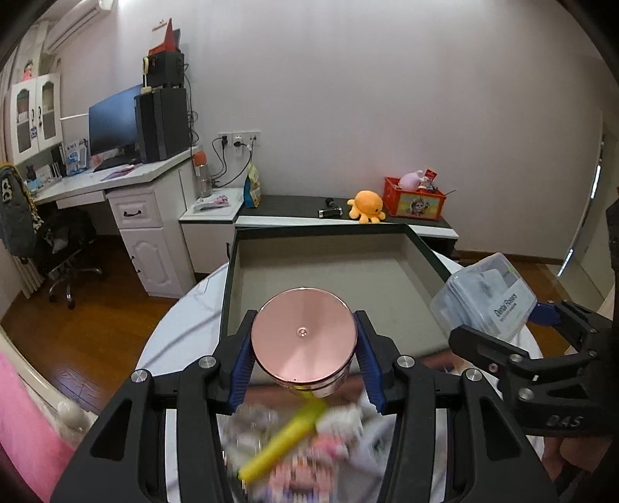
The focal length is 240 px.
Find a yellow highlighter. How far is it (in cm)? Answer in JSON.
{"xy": [282, 444], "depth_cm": 14.8}
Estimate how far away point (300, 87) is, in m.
1.047
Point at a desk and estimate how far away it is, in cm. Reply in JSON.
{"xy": [115, 181], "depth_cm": 78.9}
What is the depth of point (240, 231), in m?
0.343
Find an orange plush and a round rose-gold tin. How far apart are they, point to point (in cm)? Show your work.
Orange plush: pixel (366, 204), depth: about 112.3 cm
Round rose-gold tin: pixel (304, 339), depth: about 9.6 cm
Gap across the image: about 41.3 cm
Depth gap = 112.3 - 9.6 = 102.7 cm
Straight-line distance = sqrt(gap across the image^2 + depth gap^2) = sqrt(41.3^2 + 102.7^2) = 110.7 cm
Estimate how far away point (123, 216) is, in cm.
88.5
